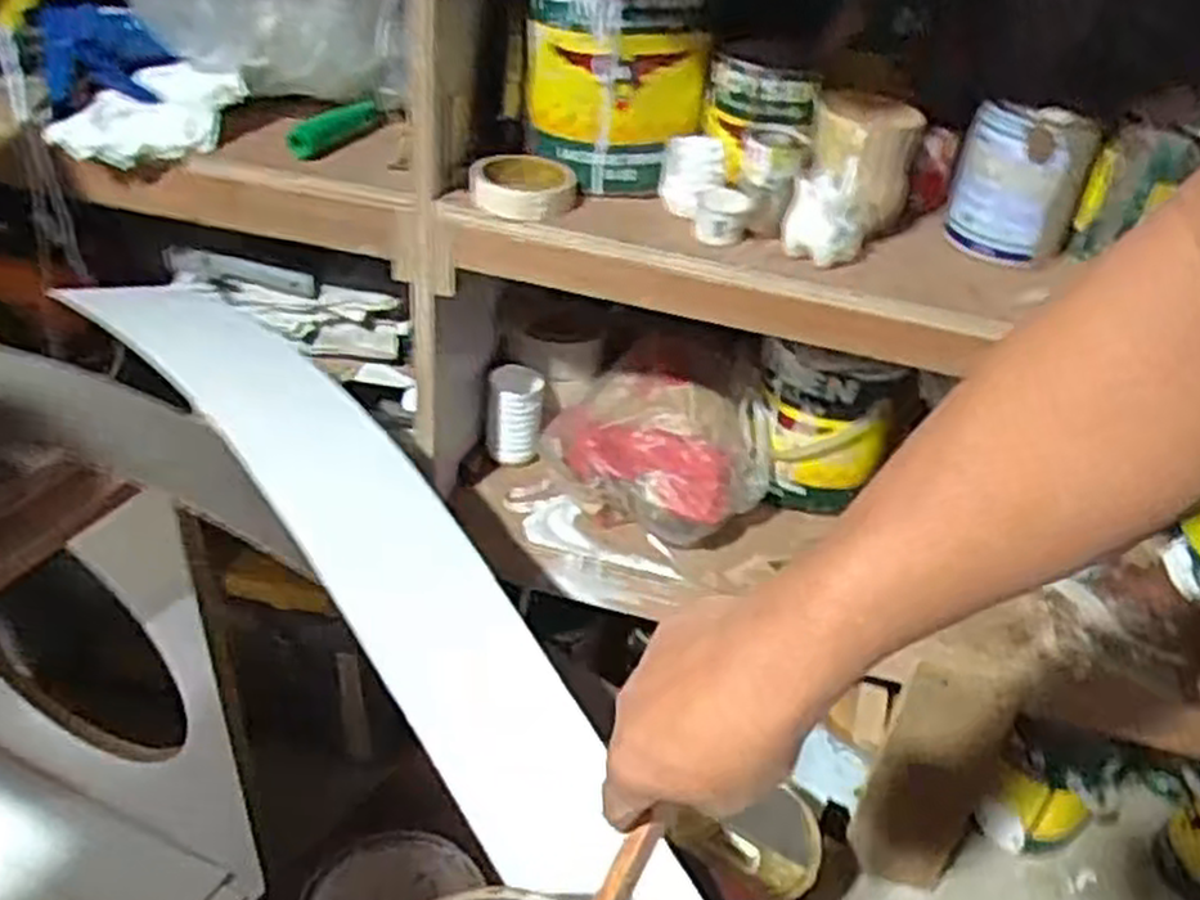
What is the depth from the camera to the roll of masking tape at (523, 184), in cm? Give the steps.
Opposite edges: (468, 188), (578, 188)
Real span across the view ≈ 9.8 cm
Apparent span = 578 - 468 = 110 px
Focal length ≈ 1000 px
Depth = focal length · real span / apparent span = 1000 · 9.8 / 110 = 89.1 cm
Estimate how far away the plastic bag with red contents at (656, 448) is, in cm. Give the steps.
Opposite edges: (545, 454), (766, 454)
Real span across the view ≈ 23.7 cm
Apparent span = 766 - 545 = 221 px
Depth = focal length · real span / apparent span = 1000 · 23.7 / 221 = 107.2 cm
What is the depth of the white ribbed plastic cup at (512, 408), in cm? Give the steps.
Opposite edges: (517, 363), (512, 465)
Real span across the view ≈ 11.6 cm
Apparent span = √((517 - 512)² + (465 - 363)²) = 102 px
Depth = focal length · real span / apparent span = 1000 · 11.6 / 102 = 113.7 cm
